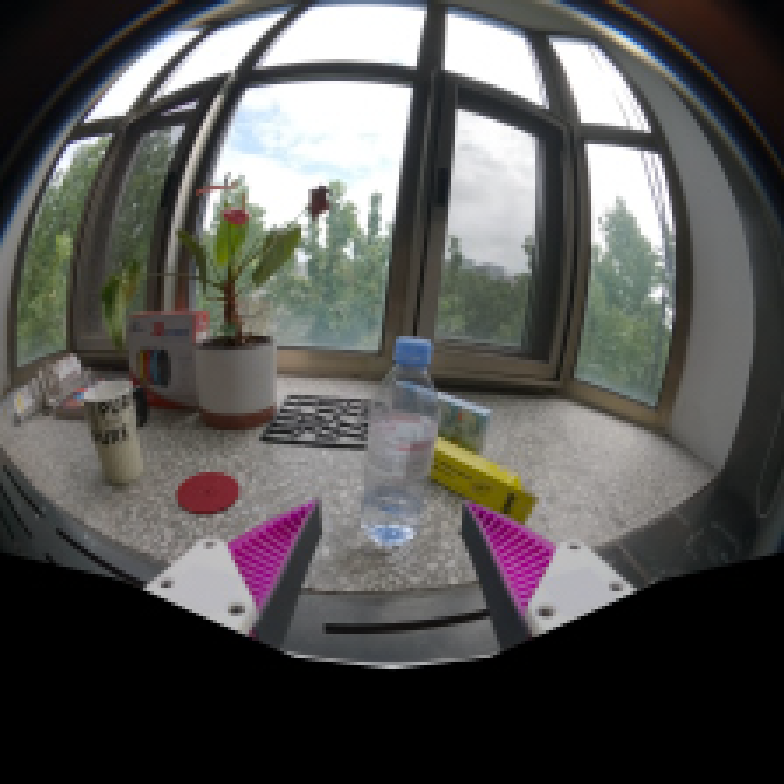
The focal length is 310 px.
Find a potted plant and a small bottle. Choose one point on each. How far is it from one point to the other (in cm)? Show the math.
Potted plant: at (236, 369), depth: about 47.5 cm
Small bottle: at (404, 411), depth: about 25.3 cm
Gap across the image: about 28.2 cm
Depth gap = 47.5 - 25.3 = 22.2 cm
Distance = sqrt(gap across the image^2 + depth gap^2) = sqrt(28.2^2 + 22.2^2) = 35.9 cm
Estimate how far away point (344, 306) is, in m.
0.889
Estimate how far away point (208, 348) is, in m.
0.460
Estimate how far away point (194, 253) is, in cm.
43.1
